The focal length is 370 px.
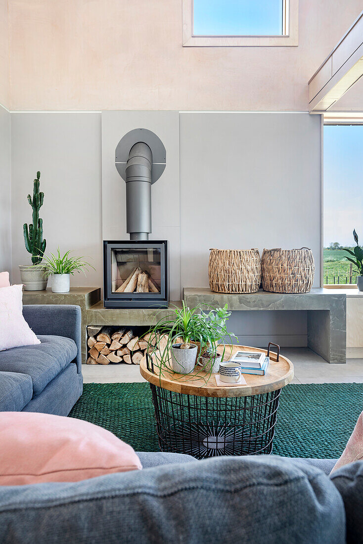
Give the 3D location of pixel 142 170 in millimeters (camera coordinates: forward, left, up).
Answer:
(3654, 382, 1000)

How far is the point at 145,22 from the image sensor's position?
390 centimetres

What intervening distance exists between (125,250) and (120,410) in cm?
165

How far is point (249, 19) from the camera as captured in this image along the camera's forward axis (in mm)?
3951

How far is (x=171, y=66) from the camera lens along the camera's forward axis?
393 centimetres

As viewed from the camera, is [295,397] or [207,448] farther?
[295,397]

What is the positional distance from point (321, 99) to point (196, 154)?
133 cm

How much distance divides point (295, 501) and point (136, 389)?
2.50m

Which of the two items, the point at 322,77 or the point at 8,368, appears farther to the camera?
the point at 322,77

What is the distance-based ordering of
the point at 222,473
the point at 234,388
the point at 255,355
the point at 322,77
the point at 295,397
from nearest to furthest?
1. the point at 222,473
2. the point at 234,388
3. the point at 255,355
4. the point at 295,397
5. the point at 322,77

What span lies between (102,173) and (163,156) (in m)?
0.68

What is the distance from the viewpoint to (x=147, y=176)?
3.68 metres

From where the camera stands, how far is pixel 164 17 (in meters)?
3.89

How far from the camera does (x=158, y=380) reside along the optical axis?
1642 mm

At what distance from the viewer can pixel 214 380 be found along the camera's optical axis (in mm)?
1682

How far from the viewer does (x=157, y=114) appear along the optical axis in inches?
155

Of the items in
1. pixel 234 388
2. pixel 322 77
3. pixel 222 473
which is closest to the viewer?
pixel 222 473

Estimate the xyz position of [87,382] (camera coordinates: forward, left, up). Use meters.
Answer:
(2.91, 0.74, -0.87)

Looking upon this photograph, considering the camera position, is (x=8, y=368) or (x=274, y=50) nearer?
(x=8, y=368)

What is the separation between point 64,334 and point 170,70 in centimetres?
301

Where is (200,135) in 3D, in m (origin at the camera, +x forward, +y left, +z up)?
(3.98, -0.20, 1.46)

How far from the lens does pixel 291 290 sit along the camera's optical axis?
137 inches

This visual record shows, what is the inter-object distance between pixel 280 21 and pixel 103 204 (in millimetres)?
2718
